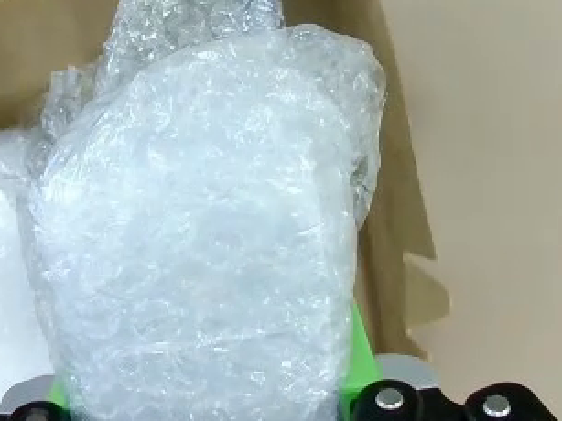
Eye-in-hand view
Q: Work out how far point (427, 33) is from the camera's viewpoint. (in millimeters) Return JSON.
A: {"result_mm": 251}
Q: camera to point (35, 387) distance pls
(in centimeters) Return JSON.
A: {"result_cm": 12.1}
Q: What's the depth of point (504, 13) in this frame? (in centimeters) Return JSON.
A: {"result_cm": 24.9}
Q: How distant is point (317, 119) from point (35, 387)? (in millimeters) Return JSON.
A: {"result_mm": 74}
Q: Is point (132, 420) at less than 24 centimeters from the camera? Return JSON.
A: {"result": true}
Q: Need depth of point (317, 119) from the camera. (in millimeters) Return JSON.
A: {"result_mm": 103}
